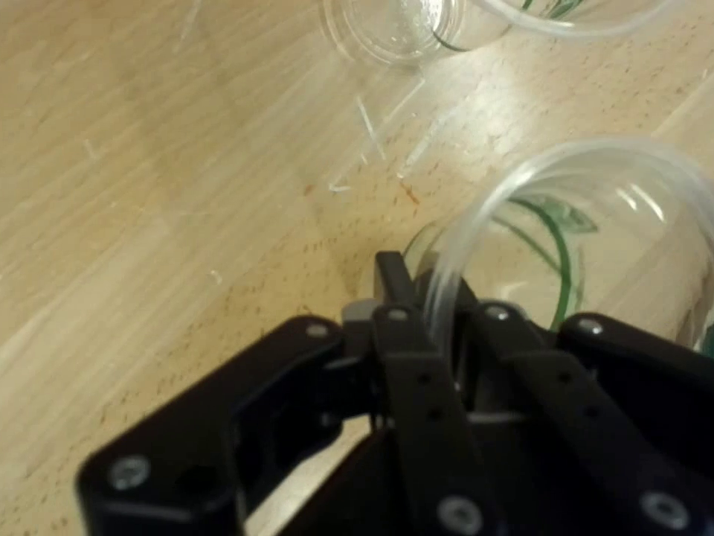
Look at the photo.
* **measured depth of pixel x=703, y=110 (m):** 0.280
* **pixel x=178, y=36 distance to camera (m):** 0.213
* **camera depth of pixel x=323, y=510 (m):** 0.077
